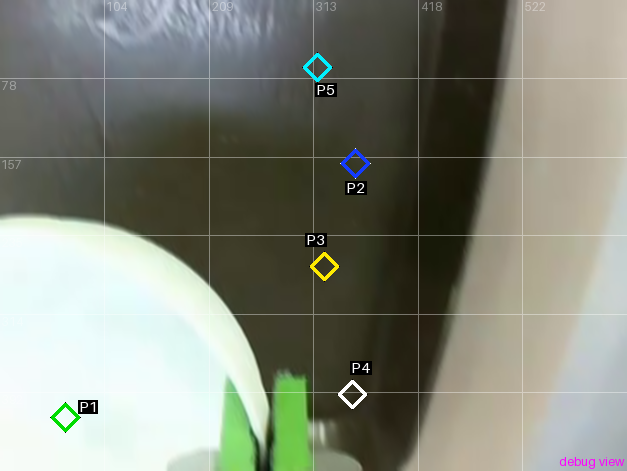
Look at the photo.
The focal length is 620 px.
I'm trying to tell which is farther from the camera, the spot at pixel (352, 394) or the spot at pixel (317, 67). spot at pixel (352, 394)
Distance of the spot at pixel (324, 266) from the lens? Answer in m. 0.240
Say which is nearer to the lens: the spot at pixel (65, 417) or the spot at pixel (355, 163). spot at pixel (65, 417)
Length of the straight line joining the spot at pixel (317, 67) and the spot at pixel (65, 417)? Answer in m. 0.139
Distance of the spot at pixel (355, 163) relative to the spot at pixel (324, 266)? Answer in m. 0.043
